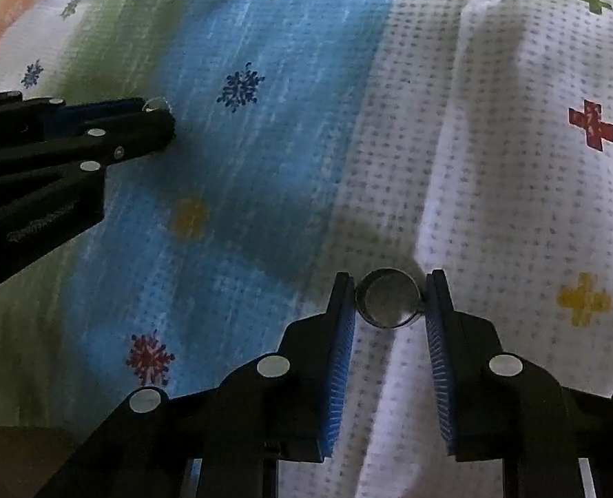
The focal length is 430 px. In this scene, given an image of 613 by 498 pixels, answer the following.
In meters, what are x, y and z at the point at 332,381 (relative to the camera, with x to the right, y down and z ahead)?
(0.004, 0.027, 0.084)

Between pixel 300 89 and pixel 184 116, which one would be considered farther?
pixel 184 116

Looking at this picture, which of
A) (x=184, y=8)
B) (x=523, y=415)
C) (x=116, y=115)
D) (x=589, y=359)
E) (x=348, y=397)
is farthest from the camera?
(x=184, y=8)

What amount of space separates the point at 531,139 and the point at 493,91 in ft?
0.073

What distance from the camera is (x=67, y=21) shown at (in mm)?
237

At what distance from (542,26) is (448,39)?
37 mm

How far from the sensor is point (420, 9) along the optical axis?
0.142 m

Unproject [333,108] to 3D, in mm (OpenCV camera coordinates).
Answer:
(9, -51, 149)

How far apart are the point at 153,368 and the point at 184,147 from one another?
9.2 centimetres

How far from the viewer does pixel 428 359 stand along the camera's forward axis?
120 millimetres

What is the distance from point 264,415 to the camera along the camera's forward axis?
0.074 meters

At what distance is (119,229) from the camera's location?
17.6 cm

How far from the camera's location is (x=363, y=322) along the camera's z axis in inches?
5.09

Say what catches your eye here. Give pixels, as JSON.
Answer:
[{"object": "silver ring", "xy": [390, 302]}]

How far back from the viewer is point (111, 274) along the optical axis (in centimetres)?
17.2

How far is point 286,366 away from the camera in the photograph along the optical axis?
0.085 m

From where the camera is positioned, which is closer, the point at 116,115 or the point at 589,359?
the point at 589,359

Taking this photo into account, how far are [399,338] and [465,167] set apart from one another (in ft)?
0.190
